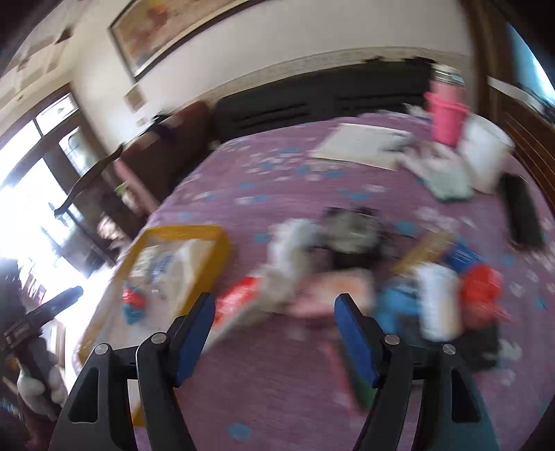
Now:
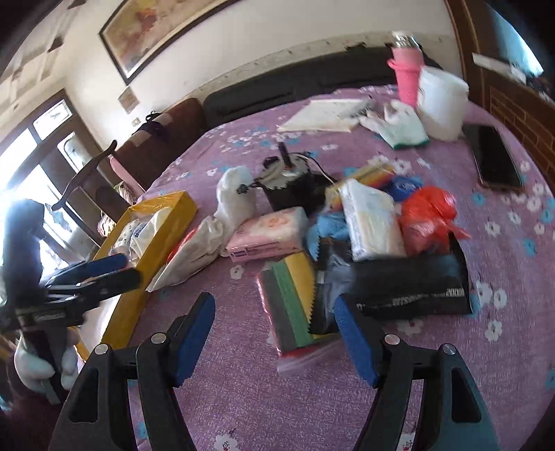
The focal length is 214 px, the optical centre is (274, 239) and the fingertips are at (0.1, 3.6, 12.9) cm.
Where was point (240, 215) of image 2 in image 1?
[303, 274]
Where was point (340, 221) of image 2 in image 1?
[410, 297]
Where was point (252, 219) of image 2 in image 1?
[312, 277]
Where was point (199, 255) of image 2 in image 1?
[257, 313]
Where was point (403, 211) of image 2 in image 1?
[462, 289]
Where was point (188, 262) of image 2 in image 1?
[245, 320]
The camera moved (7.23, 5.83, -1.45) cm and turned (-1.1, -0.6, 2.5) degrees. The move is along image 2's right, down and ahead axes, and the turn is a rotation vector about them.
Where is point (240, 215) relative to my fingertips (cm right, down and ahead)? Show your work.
Match in image 1: (303, 274)
Lens distortion: small
Corrected for the turn = (303, 274) rotated by (1.1, 0.6, -2.5) degrees = (307, 269)
Disparity in x = 307 - 240 = 67 px
Pixels from centre = 307 - 274 = 33 px
Depth = (focal length * move right - pixels from centre * move ahead) / disparity = (214 * 7.23 - 33 * (-1.45)) / 67 = (1547.22 - (-47.85)) / 67 = 1595.07 / 67 = 23.8 cm
Right of the camera = (x - centre x) * depth / focal length = (240 - 274) * 23.8 / 214 = -3.8 cm
Down from the camera = (y - centre y) * depth / focal length = (215 - 239) * 23.8 / 214 = -2.7 cm
Offset = (right, down, depth) - fingertips = (-3.8, -2.7, 23.8) - (0.1, 3.6, 12.9) = (-3.9, -6.3, 10.9) cm
Would closing now pinch that exact spot? no
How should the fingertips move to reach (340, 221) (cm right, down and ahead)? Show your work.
Match in image 1: (410, 297)
Lens distortion: too large to triangulate
Depth ≈ 16.8 cm
Right of the camera ≈ 5.4 cm
Down from the camera ≈ -1.5 cm
Offset = (right, down, depth) - fingertips = (5.4, -1.5, 16.8) - (0.1, 3.6, 12.9) = (5.3, -5.1, 3.9) cm
Would closing now pinch that exact spot? no
